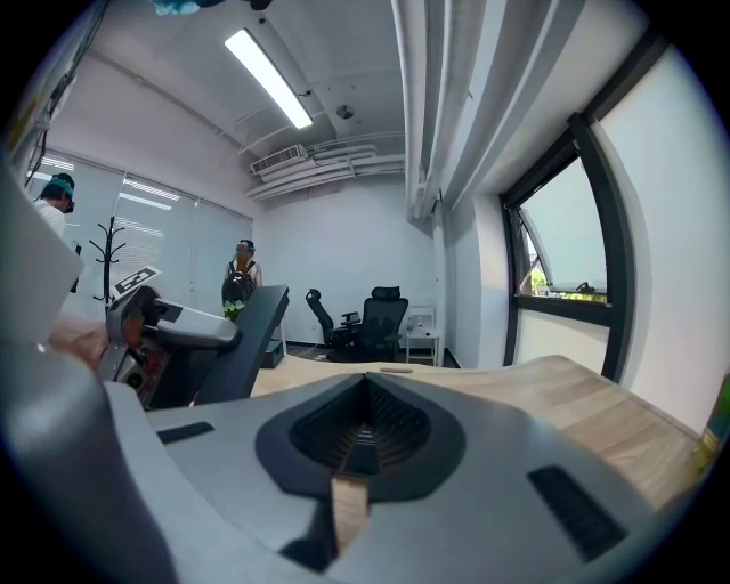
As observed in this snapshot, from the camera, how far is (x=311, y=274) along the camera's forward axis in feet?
8.582

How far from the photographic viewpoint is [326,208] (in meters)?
2.555

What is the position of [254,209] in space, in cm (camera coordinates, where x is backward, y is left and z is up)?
(-267.3, 197.3, 148.6)

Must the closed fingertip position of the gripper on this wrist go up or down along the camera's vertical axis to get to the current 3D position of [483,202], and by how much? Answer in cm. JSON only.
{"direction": "up", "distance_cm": 76.2}

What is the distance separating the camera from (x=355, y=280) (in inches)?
97.00

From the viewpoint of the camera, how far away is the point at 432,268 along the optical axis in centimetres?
221.5

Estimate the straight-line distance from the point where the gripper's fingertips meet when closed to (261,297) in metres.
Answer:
0.132

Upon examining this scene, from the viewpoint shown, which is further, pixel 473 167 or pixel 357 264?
pixel 357 264

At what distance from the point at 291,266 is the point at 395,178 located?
2138 millimetres

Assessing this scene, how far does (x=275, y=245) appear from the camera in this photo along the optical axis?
9.080 feet

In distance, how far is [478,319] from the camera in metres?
1.218

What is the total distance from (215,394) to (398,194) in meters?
2.737

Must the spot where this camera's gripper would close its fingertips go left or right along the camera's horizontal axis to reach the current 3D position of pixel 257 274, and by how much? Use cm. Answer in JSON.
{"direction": "left", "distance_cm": 102.1}

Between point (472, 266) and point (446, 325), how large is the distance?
97.6cm

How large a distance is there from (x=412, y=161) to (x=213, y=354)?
4.901ft

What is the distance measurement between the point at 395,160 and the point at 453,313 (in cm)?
208.3

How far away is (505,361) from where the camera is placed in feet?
3.593

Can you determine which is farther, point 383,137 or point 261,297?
point 383,137

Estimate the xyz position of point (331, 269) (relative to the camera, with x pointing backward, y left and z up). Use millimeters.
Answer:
(-2545, 479, 315)

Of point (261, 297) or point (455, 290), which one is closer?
point (261, 297)

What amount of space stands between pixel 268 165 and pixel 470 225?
269.4 cm

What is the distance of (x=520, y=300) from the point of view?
3.280 feet

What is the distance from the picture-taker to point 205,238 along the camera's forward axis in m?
1.888

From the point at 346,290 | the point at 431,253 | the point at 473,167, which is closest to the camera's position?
the point at 473,167

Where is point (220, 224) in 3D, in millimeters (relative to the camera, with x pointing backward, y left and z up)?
(-2093, 2171, 1017)

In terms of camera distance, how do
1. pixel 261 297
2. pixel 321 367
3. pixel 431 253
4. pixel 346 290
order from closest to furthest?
1. pixel 261 297
2. pixel 321 367
3. pixel 431 253
4. pixel 346 290

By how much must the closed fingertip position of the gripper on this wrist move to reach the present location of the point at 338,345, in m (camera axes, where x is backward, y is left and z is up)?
(-1.595, 0.248, -0.500)
